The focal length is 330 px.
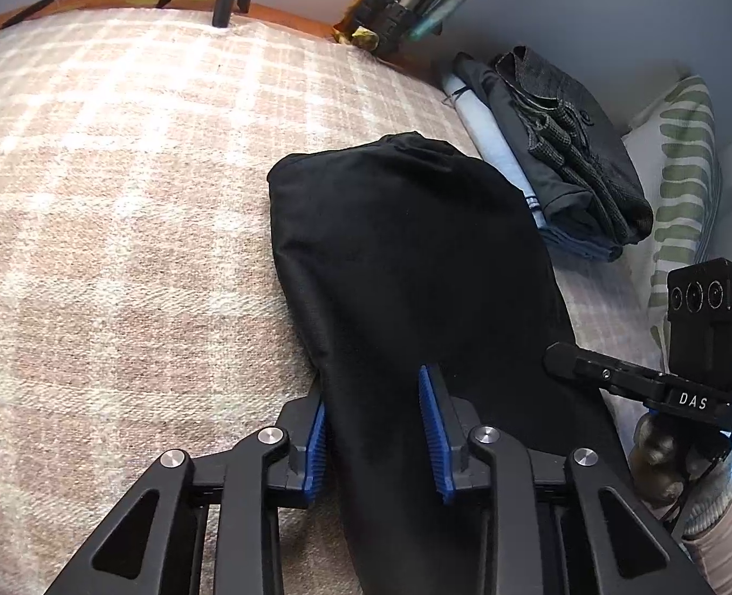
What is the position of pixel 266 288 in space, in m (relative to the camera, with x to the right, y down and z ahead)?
(-0.037, -0.003, 0.121)

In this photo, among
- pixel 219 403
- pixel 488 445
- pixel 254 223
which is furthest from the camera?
pixel 254 223

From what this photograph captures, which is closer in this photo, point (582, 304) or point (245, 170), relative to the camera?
point (245, 170)

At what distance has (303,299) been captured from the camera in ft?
0.37

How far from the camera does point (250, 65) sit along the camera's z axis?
0.17 meters

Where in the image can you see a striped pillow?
(682, 171)

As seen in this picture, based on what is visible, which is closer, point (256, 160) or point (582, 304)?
point (256, 160)

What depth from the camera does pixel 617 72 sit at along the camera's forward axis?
305 mm

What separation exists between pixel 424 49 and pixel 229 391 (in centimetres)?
40.5

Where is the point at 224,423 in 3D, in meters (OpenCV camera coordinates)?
(-0.045, 0.040, 0.094)

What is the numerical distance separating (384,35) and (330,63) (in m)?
0.08

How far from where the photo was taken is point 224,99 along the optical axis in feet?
0.49

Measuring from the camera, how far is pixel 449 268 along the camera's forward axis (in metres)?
0.15

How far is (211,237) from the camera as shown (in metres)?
0.12

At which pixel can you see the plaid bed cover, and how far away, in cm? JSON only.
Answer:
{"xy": [116, 198], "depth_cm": 10.0}

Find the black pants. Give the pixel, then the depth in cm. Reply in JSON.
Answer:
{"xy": [418, 263], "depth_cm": 14.3}

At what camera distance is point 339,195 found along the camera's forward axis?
137 millimetres

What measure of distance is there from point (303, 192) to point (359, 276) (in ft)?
0.14

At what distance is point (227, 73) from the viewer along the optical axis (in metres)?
0.16

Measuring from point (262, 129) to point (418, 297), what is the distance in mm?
119
